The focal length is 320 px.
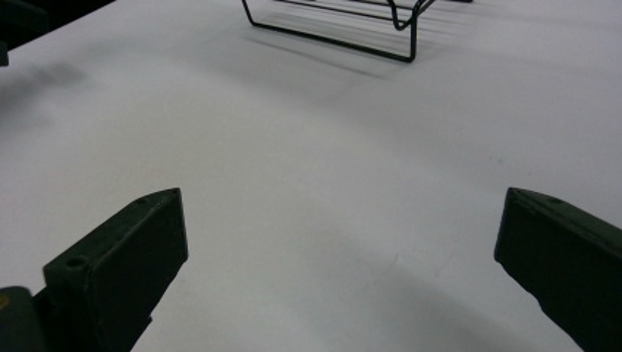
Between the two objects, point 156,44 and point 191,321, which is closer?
point 191,321

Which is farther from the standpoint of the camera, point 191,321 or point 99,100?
point 99,100

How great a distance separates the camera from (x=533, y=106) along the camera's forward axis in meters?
0.194

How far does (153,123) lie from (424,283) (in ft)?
0.774

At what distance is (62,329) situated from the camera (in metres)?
0.056

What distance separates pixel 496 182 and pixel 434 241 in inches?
1.92

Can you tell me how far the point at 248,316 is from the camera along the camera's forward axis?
0.473 ft

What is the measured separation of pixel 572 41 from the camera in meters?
0.227

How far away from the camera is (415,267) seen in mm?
144

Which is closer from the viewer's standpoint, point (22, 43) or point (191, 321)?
point (191, 321)

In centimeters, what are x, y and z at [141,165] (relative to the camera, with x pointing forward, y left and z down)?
(23.0, 12.2, -0.8)

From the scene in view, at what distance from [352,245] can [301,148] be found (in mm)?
78

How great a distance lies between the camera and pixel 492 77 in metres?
0.219

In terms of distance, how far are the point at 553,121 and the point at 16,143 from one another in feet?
1.373

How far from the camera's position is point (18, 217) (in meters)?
0.218

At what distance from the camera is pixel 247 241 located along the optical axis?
17.1 cm

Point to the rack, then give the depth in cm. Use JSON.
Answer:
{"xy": [345, 28], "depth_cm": 30.4}

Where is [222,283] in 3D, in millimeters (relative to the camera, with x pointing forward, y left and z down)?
(157, 43, 53)
